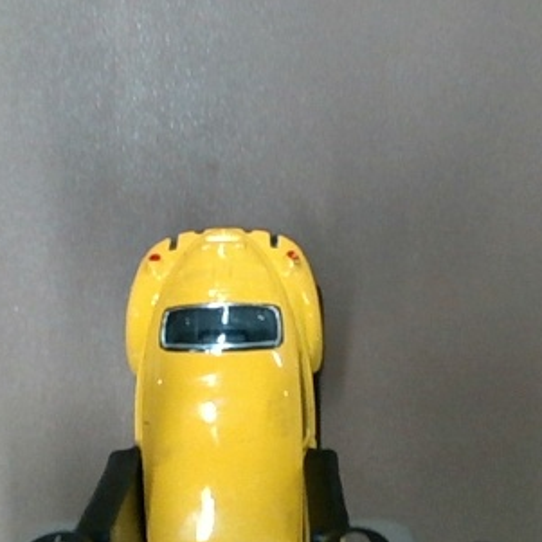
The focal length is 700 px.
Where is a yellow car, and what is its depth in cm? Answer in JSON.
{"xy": [224, 316], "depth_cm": 15.3}
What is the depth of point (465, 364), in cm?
18.2
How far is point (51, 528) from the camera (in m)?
0.174
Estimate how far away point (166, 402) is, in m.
0.149
